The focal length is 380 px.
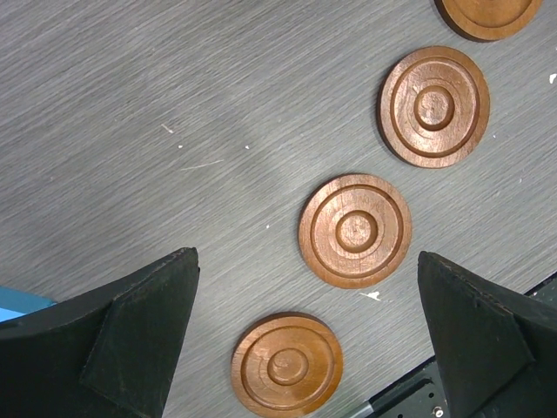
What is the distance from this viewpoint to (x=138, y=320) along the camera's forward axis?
10.2 cm

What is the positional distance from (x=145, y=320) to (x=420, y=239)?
1.029ft

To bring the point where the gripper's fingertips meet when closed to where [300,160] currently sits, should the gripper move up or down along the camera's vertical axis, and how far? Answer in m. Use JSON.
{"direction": "up", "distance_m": 0.062}

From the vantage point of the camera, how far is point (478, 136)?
13.41 inches

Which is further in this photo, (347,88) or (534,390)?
(347,88)

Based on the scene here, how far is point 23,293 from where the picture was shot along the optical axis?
33.3cm

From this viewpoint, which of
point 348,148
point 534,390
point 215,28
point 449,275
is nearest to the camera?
point 534,390

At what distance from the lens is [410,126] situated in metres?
0.34

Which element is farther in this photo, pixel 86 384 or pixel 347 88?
pixel 347 88

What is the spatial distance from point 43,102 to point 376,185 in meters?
0.28

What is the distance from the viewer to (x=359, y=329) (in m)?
0.37

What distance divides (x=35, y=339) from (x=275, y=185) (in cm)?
28.1

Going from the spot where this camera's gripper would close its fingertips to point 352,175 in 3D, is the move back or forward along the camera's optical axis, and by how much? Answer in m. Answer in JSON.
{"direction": "forward", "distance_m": 0.188}

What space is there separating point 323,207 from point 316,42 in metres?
0.14

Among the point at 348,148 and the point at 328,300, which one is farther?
the point at 328,300

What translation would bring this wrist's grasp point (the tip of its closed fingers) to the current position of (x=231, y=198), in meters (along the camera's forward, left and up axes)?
(0.191, 0.053, 0.028)

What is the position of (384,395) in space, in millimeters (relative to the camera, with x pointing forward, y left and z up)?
(389, -113, -199)

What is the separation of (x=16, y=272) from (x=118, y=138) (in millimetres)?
142

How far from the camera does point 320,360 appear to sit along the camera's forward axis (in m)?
0.37

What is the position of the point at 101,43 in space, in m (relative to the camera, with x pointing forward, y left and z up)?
(0.309, 0.139, 0.131)

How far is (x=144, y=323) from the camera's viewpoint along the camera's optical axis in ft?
0.35

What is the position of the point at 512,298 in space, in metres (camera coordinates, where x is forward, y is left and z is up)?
(0.088, -0.058, -0.022)

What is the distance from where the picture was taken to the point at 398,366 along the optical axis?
1.265 feet

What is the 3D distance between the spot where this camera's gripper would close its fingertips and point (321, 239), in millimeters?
199

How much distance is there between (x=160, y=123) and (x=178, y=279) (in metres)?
0.22

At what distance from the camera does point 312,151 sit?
33.9 cm

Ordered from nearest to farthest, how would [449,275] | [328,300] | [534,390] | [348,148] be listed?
[534,390]
[449,275]
[348,148]
[328,300]
